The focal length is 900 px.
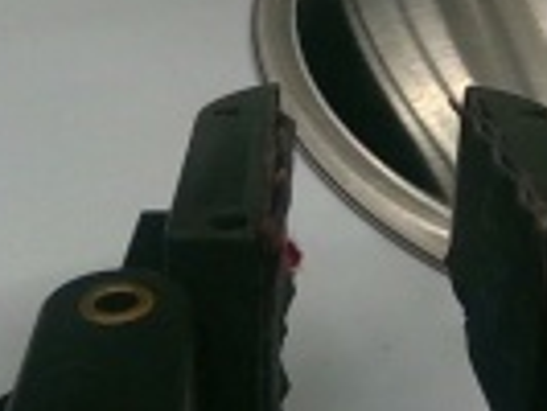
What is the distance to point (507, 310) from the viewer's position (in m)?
0.085

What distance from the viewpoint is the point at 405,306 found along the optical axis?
0.147 meters

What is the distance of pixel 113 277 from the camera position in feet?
0.249

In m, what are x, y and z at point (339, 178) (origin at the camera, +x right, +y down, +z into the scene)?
(0.012, -0.005, 0.160)

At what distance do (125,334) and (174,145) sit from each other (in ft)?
0.322

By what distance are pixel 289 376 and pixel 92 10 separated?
0.306 ft

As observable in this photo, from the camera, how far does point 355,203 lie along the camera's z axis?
158mm

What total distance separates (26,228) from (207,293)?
0.081 m

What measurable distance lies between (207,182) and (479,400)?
0.072 meters

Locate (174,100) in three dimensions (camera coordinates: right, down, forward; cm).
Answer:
(-1.9, -2.0, 17.2)

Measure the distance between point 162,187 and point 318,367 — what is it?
4.3 centimetres

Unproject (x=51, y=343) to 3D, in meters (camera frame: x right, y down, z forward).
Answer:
(-0.017, 0.010, 0.069)

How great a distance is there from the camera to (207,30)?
186 millimetres

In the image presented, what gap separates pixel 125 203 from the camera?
0.507 feet

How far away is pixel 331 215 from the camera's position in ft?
0.515

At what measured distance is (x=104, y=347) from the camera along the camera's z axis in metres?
0.068

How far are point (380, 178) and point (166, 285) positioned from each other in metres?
0.089

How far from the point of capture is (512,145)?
0.090 meters
